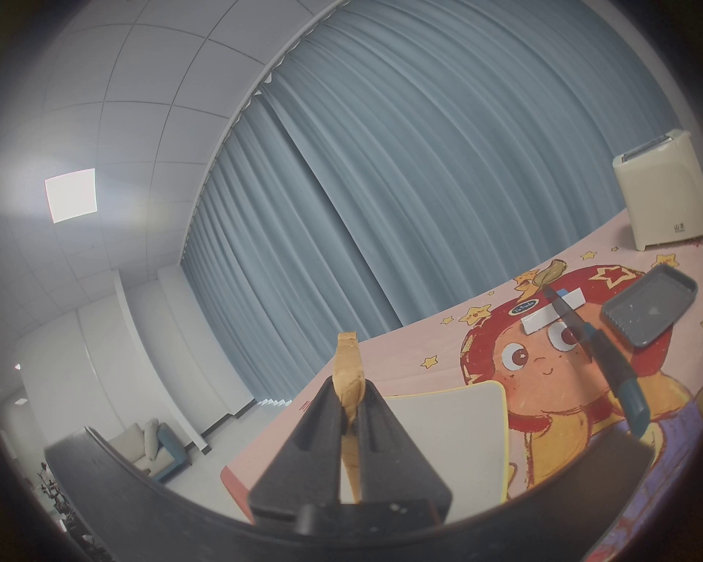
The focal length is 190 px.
[INFO] camera-to-point (426, 296) distance (inches): 40.2
[INFO] camera-to-bread at pixel (348, 361) distance (inches): 3.4
[INFO] camera-to-point (188, 201) distance (inches): 73.5
[INFO] camera-to-point (237, 346) distance (inches): 93.4
[INFO] camera-to-point (314, 283) distance (inches): 54.3
[INFO] camera-to-point (493, 221) distance (inches): 30.5
